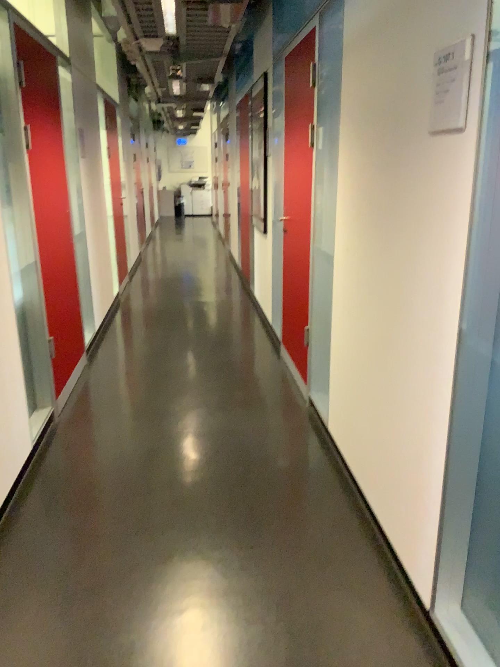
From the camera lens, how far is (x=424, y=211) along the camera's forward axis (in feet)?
5.45

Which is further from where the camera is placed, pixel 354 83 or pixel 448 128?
pixel 354 83

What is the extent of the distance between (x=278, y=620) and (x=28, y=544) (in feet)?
3.33

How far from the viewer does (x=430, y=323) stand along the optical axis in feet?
5.44

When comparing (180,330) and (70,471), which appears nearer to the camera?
(70,471)

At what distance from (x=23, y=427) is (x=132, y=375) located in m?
1.47

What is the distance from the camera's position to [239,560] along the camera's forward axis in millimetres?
2045

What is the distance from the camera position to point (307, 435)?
9.75 ft

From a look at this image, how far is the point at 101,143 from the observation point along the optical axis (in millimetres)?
4914

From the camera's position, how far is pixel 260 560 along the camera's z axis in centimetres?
205

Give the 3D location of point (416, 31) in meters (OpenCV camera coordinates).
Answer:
(0.50, -0.88, 1.67)

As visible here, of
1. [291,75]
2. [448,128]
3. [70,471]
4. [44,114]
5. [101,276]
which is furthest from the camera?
[101,276]

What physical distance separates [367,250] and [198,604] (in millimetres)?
1441

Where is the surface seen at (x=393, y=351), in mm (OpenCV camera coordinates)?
(512, 91, 1970)

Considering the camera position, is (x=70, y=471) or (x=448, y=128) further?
(x=70, y=471)

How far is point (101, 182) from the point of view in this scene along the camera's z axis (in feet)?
16.0

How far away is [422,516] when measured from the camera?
174 cm

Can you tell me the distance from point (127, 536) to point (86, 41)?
3974 millimetres

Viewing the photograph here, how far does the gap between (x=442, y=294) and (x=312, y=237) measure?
1.68 metres

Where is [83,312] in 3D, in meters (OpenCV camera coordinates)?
(-1.21, -0.10, 4.05)

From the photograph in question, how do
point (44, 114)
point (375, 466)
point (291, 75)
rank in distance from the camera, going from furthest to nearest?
1. point (291, 75)
2. point (44, 114)
3. point (375, 466)

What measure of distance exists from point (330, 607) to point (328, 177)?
204 centimetres

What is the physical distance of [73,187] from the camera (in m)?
3.82
